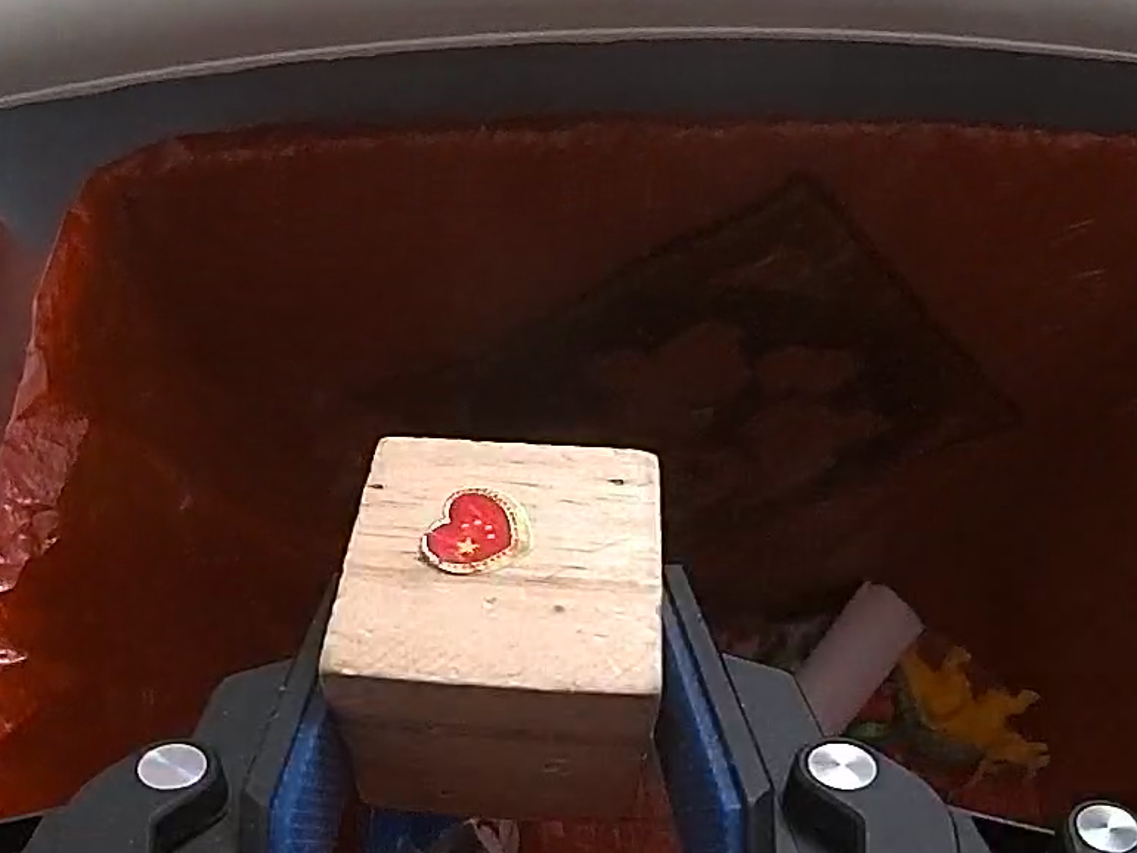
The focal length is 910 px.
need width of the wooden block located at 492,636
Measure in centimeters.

3.5 centimeters

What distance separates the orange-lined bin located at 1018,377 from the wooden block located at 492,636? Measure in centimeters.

~24.9 centimeters

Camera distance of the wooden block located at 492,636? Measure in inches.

Around 3.6 inches.

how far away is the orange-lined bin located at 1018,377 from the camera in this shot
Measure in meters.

That's 0.270 meters.

